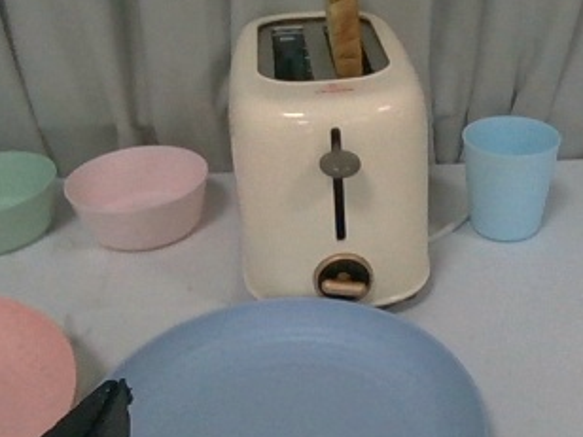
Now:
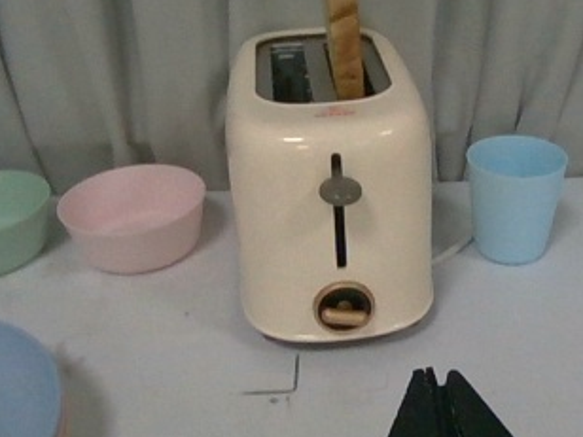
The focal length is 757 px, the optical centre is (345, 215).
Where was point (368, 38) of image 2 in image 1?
[366, 21]
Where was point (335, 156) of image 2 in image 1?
[335, 130]
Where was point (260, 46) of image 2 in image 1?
[261, 28]
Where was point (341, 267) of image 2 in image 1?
[340, 239]
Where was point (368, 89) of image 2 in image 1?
[366, 69]
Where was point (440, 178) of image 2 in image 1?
[437, 160]
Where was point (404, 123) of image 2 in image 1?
[401, 100]
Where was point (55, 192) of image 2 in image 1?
[61, 172]
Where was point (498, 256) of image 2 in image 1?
[493, 233]
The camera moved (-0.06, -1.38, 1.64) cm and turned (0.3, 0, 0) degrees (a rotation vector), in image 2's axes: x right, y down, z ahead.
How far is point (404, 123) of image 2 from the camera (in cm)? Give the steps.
Match in image 1: (401, 100)
Lens distortion: small
Corrected for the turn = (401, 100) rotated by (-0.3, 0, 0) degrees = (401, 104)
Shift in y = 104 - 123 = -19 px
Pixels from centre = 104 - 215 = -111 px
Depth = (focal length * move down - pixels from centre * move ahead) / shift = (757 * (-1.38) - (-111) * 1.64) / (-19) = (-1044.66 - (-182.04)) / (-19) = -862.62 / (-19) = 45.4 cm
